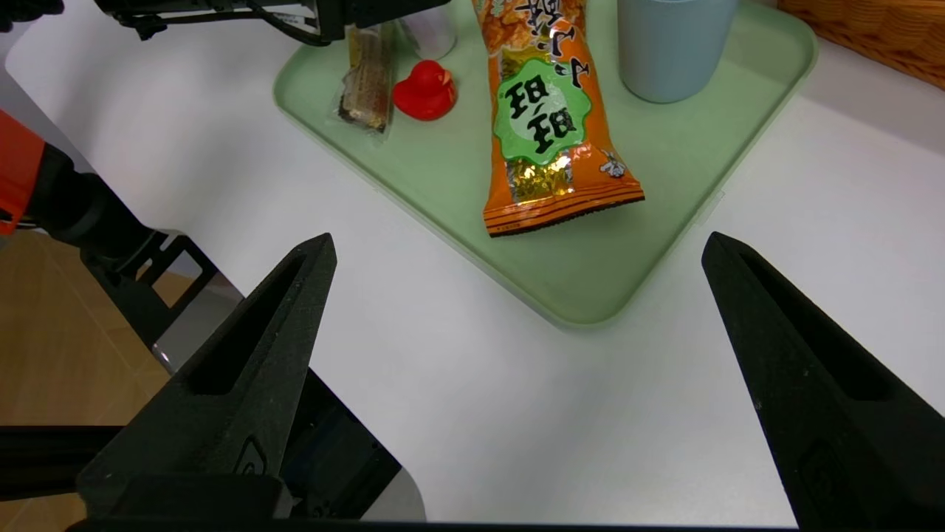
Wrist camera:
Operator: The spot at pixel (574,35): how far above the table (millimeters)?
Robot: About 54 millimetres.
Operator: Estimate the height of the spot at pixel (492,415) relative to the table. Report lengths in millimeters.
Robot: About 0 millimetres.
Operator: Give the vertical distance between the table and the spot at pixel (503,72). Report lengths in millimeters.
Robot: About 48 millimetres.
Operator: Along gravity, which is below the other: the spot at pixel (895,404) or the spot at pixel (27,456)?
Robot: The spot at pixel (27,456).
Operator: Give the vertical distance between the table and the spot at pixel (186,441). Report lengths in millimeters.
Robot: About 270 millimetres.
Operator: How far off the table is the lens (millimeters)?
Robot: About 327 millimetres.
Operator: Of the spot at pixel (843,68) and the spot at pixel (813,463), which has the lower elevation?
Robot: The spot at pixel (843,68).
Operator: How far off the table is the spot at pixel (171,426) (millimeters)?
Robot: About 269 millimetres.
